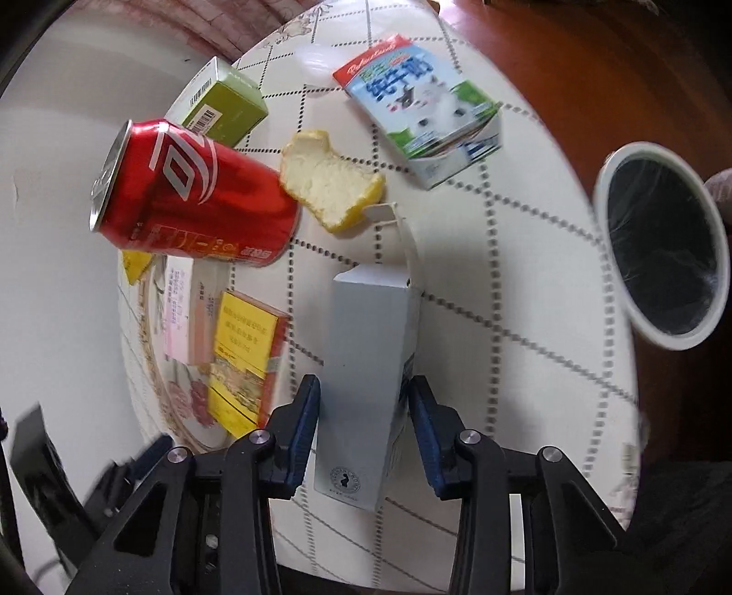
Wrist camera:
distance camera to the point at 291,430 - 8.0 centimeters.
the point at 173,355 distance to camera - 17.3 centimeters.
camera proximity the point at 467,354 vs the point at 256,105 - The point at 467,354.
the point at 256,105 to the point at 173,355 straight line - 20.2 centimeters.
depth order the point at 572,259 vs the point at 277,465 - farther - The point at 572,259.
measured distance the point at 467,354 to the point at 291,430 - 7.8 centimeters.
